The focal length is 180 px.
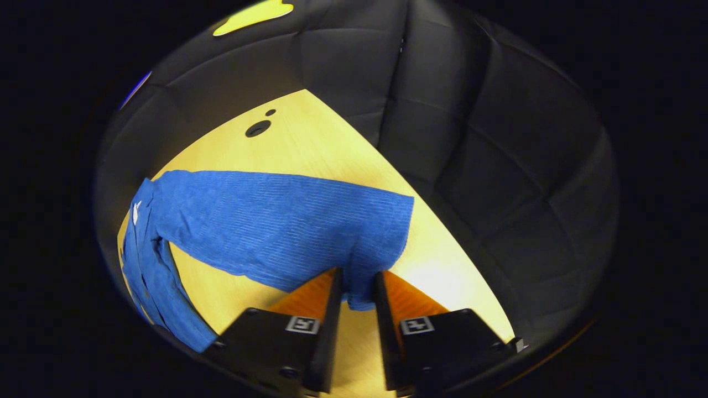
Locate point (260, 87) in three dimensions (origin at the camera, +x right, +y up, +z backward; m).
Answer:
(-0.239, 0.333, -0.300)

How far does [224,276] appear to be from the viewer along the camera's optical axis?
145 millimetres

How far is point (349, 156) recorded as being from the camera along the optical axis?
21.9 cm

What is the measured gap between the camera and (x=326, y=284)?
0.11 m

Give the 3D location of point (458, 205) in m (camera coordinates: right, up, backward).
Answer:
(0.402, -0.011, -0.605)

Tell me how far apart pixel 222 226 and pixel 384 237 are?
0.651ft

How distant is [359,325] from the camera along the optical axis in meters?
0.12

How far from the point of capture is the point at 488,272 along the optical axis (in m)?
0.53

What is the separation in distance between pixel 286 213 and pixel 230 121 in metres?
0.38

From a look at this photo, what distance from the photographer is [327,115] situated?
27.8 cm

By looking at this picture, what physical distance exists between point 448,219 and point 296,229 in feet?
2.12

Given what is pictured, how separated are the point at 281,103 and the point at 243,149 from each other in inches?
7.36

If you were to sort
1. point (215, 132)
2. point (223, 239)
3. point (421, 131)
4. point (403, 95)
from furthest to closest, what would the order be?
point (421, 131), point (403, 95), point (215, 132), point (223, 239)

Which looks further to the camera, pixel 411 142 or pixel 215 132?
pixel 411 142

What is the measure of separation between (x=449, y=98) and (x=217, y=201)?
634 millimetres

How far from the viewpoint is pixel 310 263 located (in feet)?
0.50

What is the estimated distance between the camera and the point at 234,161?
0.766 ft

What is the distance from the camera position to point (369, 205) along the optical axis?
179 mm

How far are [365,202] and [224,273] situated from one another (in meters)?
0.19

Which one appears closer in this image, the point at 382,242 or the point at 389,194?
the point at 382,242

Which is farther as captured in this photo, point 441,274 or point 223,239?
point 223,239

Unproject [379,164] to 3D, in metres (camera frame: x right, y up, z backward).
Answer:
(0.031, 0.055, -0.212)

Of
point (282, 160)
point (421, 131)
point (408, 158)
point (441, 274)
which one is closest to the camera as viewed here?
point (441, 274)
